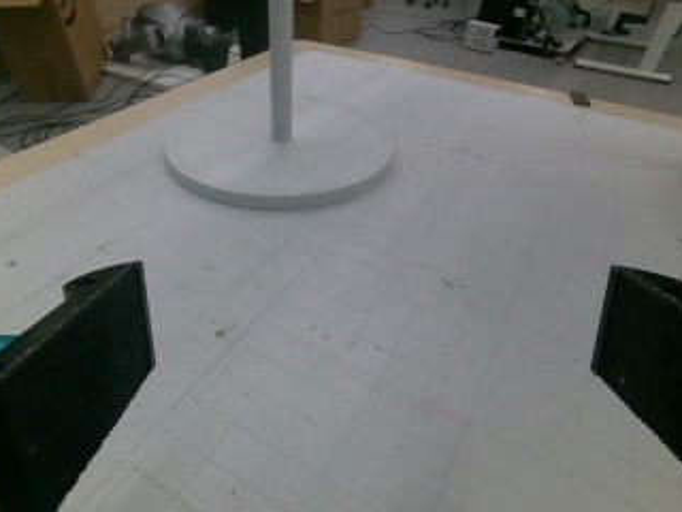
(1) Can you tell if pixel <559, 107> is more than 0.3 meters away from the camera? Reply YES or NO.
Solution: YES
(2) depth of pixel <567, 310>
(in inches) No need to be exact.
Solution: It's about 12 inches away.
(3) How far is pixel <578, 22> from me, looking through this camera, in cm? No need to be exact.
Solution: Close to 314 centimeters.
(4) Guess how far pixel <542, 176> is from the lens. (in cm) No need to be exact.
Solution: Pixel <542, 176> sits about 43 centimeters away.
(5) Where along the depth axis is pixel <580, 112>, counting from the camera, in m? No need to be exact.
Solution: Pixel <580, 112> sits about 0.56 meters away.
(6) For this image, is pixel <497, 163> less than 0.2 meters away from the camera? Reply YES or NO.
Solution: NO
